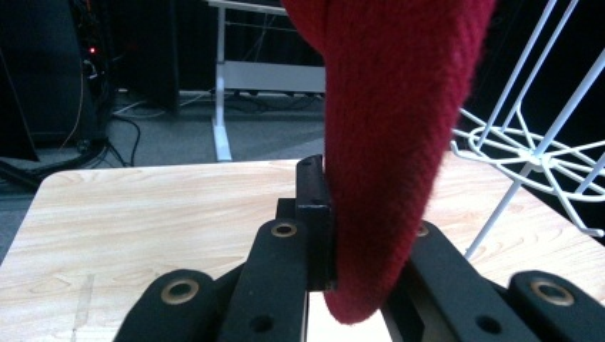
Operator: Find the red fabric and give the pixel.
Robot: (393, 143)
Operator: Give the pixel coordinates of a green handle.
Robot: No green handle in this image.
